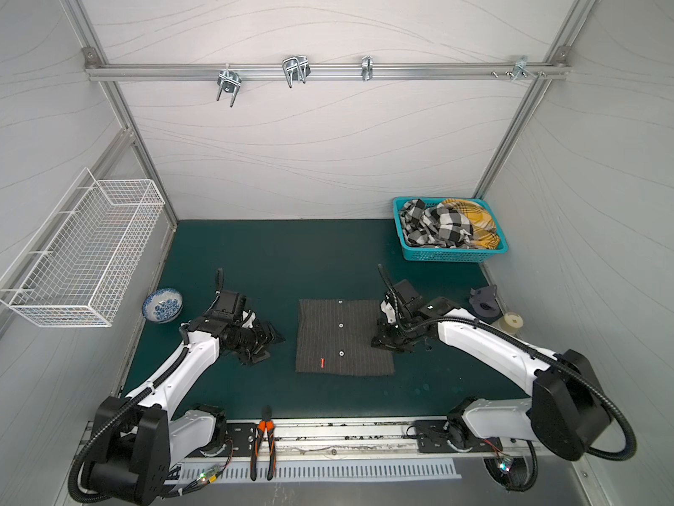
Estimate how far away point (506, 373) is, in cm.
49.7
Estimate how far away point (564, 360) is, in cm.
44.8
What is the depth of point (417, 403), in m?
0.82
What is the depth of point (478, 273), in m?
1.09
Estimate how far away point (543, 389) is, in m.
0.42
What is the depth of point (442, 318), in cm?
58.9
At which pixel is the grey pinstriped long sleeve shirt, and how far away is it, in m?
(328, 343), 0.881 m
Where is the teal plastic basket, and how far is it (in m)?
(410, 254), 1.072 m
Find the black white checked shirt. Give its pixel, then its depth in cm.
(441, 225), 105.1 cm
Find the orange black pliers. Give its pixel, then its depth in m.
(266, 423), 0.766 m
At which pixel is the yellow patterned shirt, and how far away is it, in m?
(482, 226), 1.083 m
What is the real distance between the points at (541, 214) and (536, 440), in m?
0.64
